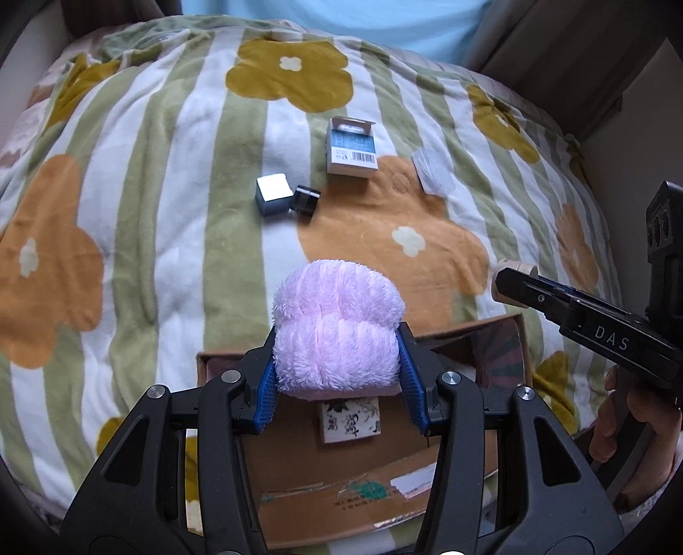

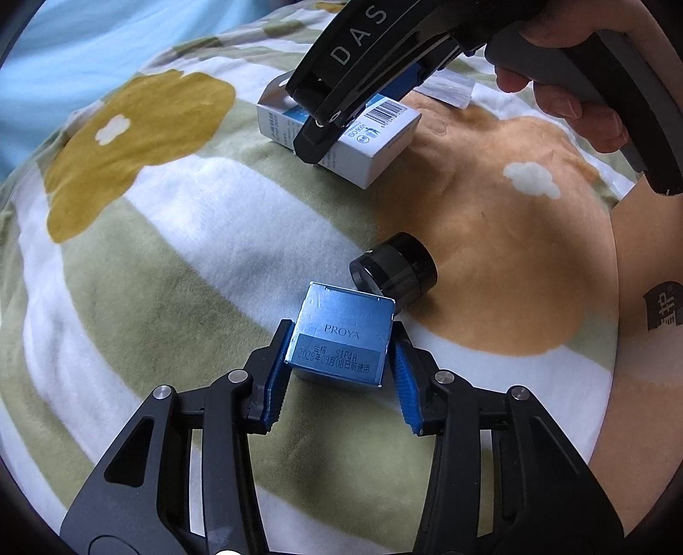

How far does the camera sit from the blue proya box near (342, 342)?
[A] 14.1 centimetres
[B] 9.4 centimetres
[B]
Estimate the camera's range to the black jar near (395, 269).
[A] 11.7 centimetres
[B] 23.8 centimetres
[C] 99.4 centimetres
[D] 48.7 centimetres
[A]
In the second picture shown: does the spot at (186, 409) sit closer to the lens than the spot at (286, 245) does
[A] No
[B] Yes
[B]
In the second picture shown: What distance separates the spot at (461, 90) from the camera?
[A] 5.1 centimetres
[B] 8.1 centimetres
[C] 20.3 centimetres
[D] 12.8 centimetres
[C]
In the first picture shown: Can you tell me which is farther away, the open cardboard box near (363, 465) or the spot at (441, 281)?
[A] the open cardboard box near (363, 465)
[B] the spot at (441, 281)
[B]
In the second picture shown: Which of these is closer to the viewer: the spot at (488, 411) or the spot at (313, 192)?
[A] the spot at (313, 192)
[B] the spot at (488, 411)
[B]
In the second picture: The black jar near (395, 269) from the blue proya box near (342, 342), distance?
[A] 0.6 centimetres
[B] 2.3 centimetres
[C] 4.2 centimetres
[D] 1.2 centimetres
[C]
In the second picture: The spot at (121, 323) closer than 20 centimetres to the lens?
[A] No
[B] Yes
[B]
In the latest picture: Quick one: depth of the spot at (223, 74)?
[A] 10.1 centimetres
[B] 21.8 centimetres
[B]
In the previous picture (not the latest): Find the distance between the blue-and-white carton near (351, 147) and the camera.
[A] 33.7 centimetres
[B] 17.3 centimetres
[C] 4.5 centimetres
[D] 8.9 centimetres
[A]
